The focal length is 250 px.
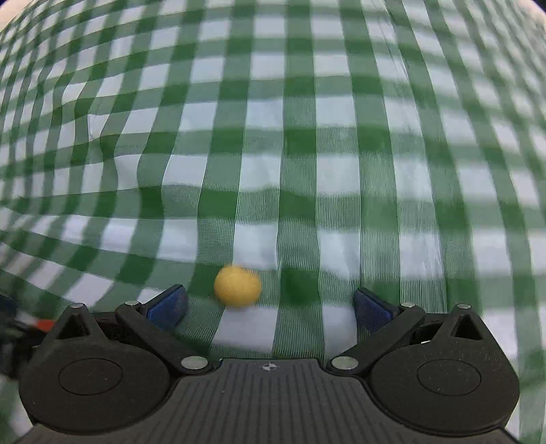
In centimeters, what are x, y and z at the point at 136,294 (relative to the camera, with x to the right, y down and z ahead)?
(-8.7, 4.3, 14.7)

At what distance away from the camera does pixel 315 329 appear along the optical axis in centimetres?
12.8

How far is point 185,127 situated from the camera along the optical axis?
210mm

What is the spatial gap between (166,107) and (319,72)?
0.151m

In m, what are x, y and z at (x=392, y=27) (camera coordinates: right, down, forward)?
(0.138, -0.228, 0.196)

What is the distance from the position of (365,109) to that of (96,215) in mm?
262

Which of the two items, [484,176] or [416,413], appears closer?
[416,413]

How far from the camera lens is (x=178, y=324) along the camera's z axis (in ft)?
0.435

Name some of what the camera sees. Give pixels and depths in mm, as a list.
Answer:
- yellow tomato (238, 286): 140 mm

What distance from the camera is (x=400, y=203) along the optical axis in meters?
0.158

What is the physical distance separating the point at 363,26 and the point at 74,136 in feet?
1.157

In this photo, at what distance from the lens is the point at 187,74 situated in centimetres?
21.8

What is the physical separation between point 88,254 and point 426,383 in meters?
0.229

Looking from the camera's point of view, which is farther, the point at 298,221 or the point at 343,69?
the point at 343,69

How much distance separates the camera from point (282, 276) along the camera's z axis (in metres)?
0.154

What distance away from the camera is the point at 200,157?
7.92 inches

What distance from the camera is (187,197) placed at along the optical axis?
189 mm
